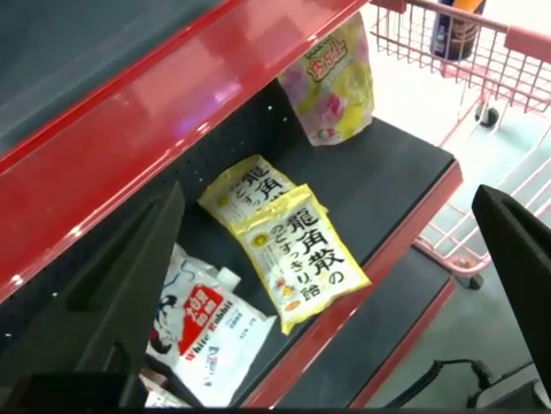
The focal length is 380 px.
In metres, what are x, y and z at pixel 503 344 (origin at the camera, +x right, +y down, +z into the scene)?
(0.564, 0.340, 0.889)

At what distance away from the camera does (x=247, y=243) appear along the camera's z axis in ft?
1.862

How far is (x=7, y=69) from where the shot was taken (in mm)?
171

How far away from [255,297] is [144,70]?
0.413 metres

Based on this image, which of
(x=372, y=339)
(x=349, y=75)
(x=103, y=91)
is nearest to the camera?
(x=103, y=91)

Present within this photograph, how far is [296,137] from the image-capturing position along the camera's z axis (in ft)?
2.251

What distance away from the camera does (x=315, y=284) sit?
0.502 m

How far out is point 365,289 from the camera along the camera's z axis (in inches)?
21.09

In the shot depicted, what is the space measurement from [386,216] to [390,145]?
139 millimetres

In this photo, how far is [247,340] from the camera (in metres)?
0.491

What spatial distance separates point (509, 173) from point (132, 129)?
115.6 centimetres

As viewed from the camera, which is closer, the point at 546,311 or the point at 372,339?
the point at 546,311

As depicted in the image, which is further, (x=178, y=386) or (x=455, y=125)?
(x=455, y=125)

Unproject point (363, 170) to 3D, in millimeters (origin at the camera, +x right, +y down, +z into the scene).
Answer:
(146, -59, 617)

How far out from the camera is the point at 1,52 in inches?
7.19

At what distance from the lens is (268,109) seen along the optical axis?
671mm

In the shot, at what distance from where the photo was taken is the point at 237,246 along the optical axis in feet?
1.921

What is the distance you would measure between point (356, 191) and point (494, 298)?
619mm

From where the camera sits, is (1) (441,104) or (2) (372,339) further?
(1) (441,104)

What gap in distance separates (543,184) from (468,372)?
1.849ft

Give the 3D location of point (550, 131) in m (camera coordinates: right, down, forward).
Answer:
(0.849, -0.232, 1.108)

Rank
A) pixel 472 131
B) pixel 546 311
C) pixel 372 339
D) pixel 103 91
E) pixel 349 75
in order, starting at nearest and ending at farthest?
1. pixel 546 311
2. pixel 103 91
3. pixel 349 75
4. pixel 372 339
5. pixel 472 131

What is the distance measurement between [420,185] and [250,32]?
1.546ft
